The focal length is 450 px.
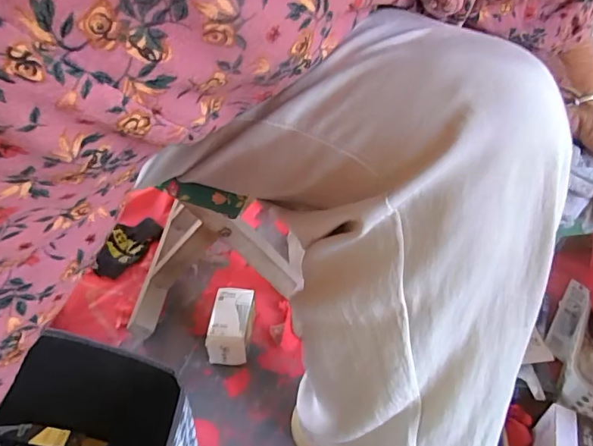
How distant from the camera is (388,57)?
7.35 inches

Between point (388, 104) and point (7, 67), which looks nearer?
point (7, 67)

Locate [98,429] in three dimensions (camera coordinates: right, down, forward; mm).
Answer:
(-213, 223, 501)

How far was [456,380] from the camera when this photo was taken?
0.802ft

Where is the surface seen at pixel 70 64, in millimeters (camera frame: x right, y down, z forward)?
(-68, -48, 138)

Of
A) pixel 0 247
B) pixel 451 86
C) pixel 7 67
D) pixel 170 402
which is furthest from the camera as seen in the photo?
pixel 170 402

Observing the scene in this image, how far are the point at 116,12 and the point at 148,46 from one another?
0.014m

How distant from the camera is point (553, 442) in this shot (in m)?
0.459

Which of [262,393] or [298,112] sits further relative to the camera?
[262,393]

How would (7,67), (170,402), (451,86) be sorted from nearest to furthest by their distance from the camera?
(7,67) → (451,86) → (170,402)

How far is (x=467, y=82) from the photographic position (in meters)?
0.167

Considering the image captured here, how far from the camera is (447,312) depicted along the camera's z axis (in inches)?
8.11

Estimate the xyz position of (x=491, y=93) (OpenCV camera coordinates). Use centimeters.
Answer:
(7.4, -4.9, 16.4)

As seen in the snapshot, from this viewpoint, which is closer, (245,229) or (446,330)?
(446,330)

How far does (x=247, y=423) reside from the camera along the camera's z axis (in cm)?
53.0

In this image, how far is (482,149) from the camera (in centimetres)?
16.4

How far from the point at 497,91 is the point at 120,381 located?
519 millimetres

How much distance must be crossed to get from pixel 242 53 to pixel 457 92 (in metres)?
0.083

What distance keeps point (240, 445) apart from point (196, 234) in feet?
0.855

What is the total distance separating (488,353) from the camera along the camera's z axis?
22.6 centimetres

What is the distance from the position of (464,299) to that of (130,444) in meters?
0.430

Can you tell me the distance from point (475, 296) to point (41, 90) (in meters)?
0.186

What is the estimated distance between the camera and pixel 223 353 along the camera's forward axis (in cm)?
57.0
